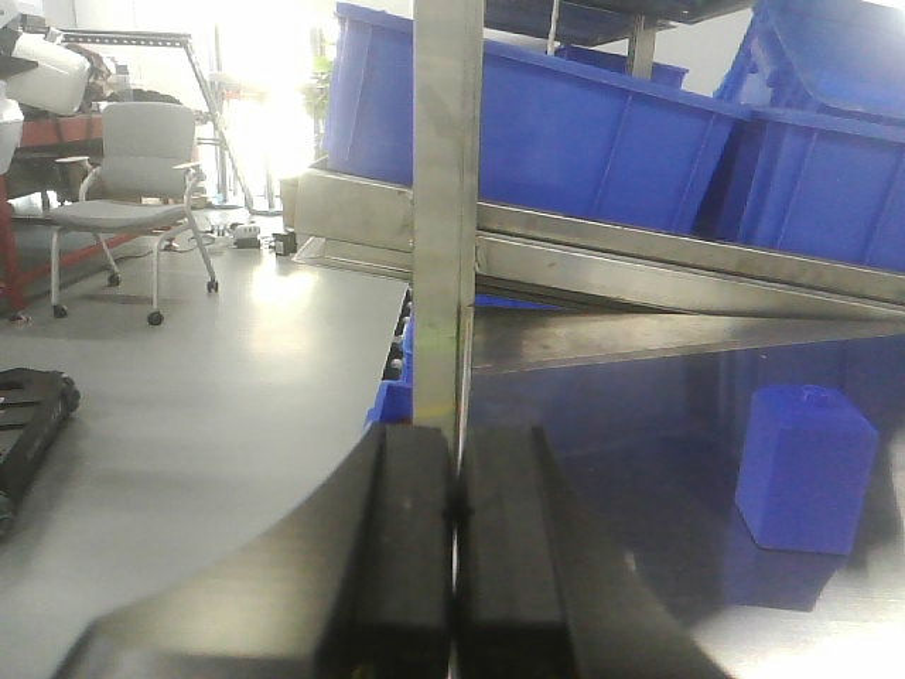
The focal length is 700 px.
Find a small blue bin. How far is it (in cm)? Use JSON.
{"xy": [809, 442], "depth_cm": 33.5}
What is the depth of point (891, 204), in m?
0.778
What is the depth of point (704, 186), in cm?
81.3
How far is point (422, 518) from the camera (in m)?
0.091
